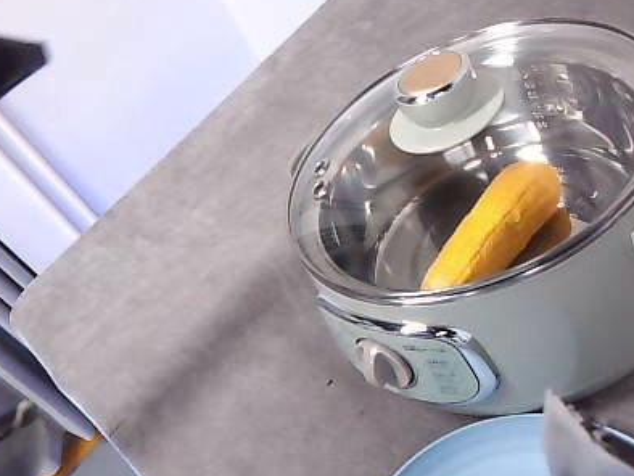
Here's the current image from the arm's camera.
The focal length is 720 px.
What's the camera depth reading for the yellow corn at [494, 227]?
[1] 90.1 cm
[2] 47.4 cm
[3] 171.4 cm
[2] 47.4 cm
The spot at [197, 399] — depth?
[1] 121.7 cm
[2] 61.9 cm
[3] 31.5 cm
[2] 61.9 cm
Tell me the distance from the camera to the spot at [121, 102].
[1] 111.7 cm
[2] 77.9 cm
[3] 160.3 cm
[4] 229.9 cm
[3] 160.3 cm
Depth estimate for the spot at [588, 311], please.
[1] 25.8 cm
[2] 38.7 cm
[2] 38.7 cm
